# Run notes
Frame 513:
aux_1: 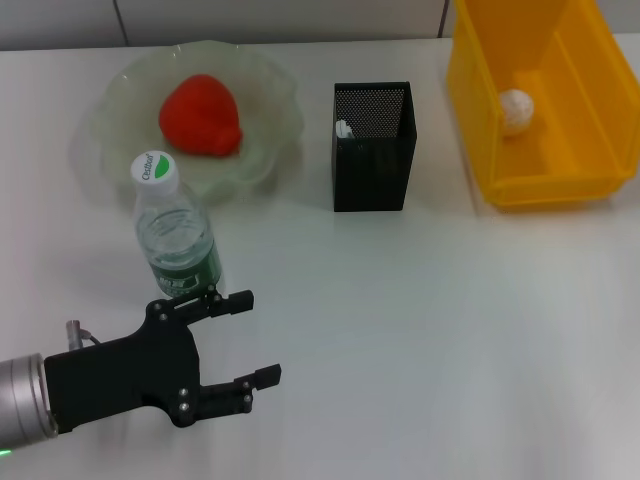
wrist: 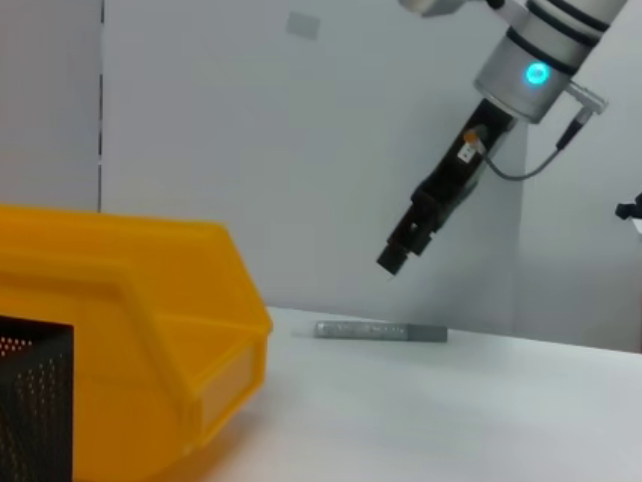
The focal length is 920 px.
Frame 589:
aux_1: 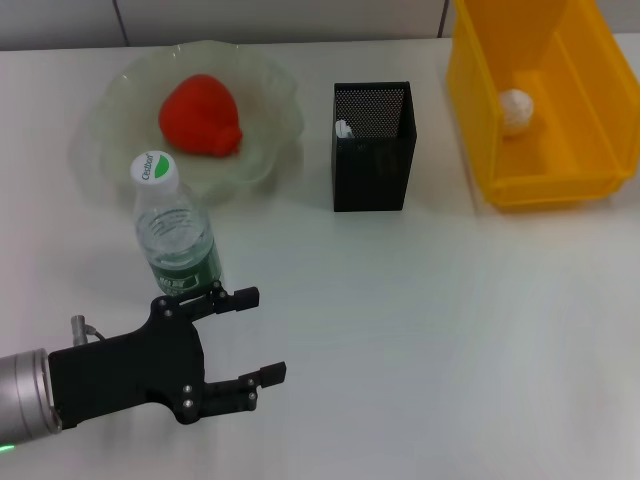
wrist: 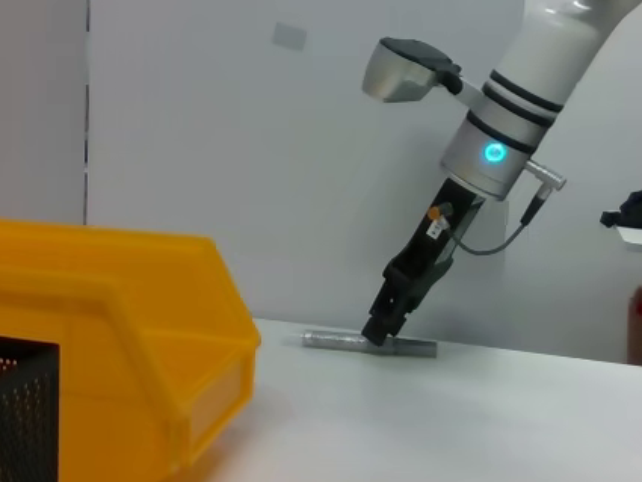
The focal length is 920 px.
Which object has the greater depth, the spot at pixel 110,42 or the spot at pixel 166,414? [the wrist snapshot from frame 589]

Probably the spot at pixel 110,42.

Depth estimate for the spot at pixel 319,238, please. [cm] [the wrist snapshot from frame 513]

Roughly 87.6 centimetres from the viewpoint.

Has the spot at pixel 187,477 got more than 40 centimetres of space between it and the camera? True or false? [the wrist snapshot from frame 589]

True

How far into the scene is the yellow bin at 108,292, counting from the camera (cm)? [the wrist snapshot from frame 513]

That's 43.8 centimetres.

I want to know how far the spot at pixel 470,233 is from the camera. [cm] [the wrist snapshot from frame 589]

Roughly 82.8 centimetres from the viewpoint.

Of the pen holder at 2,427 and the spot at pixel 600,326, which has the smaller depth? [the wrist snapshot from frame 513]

Pretty sure it's the pen holder at 2,427.

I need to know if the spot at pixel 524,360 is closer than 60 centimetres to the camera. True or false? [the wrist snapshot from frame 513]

False

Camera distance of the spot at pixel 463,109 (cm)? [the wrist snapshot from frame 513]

About 82.4 centimetres from the camera.

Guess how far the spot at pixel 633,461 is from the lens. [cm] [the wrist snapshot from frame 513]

Looks like 56.6 centimetres.

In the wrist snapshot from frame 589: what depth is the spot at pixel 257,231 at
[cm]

Estimated at 88.2 centimetres.

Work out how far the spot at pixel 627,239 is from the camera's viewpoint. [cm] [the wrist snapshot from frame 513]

That's 253.5 centimetres.

